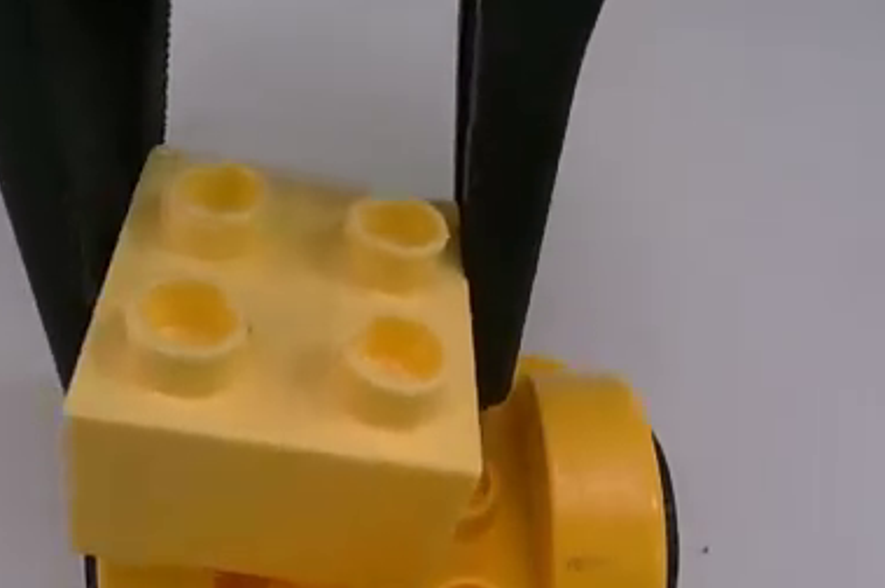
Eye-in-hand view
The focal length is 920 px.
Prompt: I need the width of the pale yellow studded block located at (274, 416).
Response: ~3.3 cm.

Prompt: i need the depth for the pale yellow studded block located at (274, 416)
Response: ~7.4 cm.

